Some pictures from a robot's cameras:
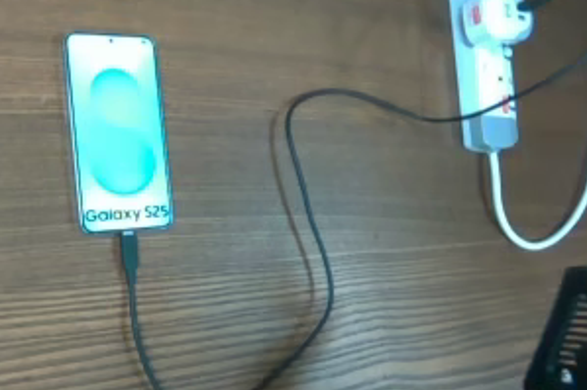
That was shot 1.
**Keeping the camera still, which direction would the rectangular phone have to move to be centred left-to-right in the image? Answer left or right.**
right

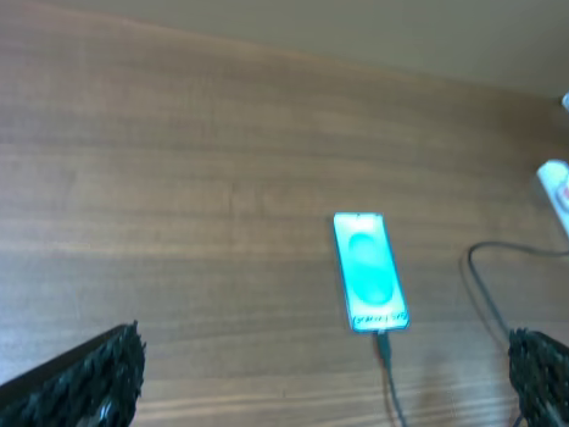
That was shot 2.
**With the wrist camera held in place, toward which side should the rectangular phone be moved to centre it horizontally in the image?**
left

